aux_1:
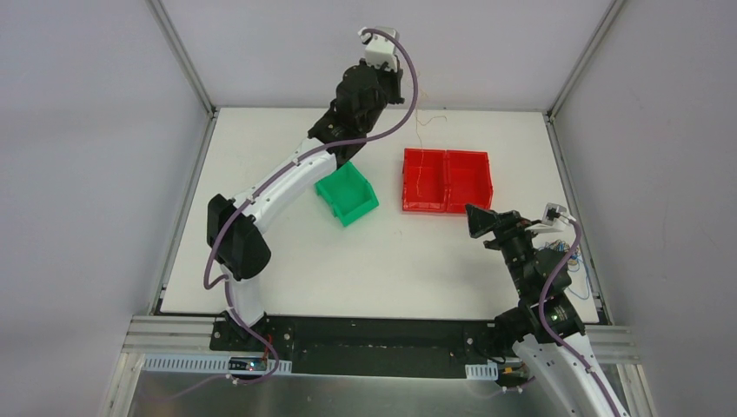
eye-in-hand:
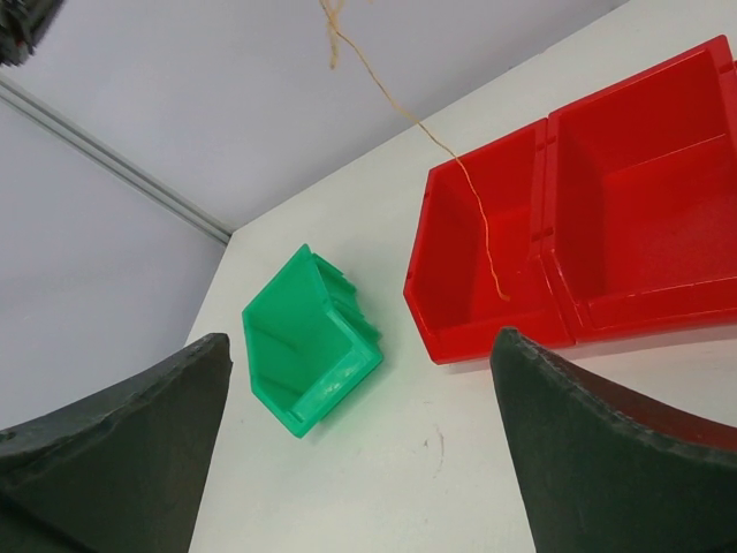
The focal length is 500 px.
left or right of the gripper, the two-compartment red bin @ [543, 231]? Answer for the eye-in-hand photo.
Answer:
right
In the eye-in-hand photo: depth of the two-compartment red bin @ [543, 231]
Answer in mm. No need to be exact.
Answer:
335 mm
